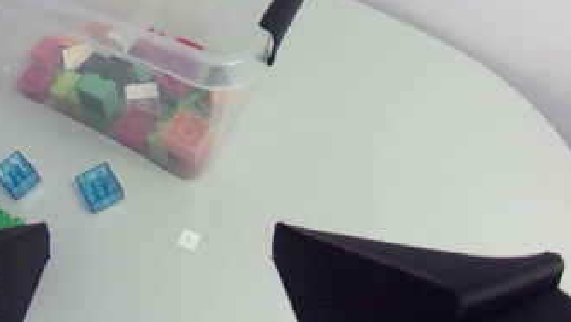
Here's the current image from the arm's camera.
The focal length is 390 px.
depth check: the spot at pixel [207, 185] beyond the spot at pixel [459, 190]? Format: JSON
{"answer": false}

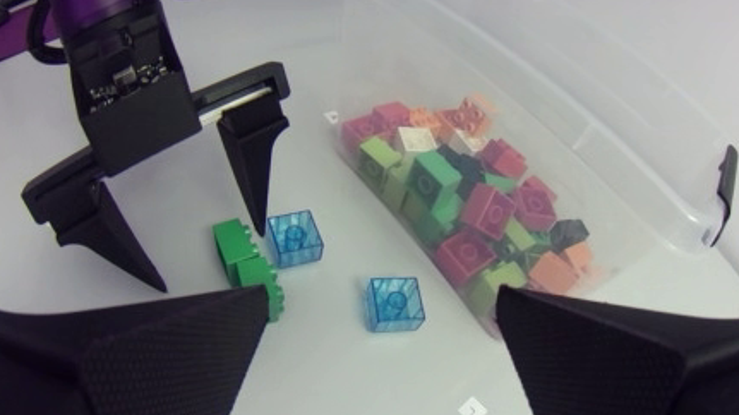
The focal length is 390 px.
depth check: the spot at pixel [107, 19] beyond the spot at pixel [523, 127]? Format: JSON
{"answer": false}

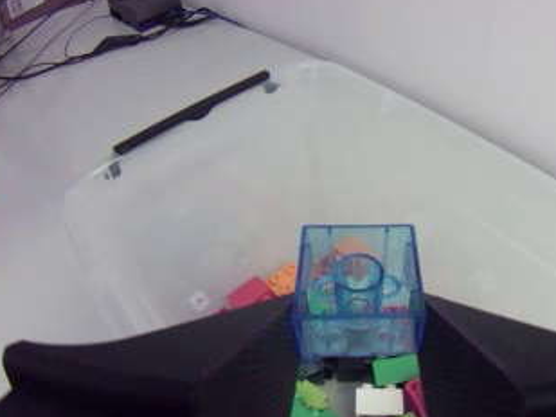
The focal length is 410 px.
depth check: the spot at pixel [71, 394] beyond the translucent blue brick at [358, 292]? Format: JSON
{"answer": false}

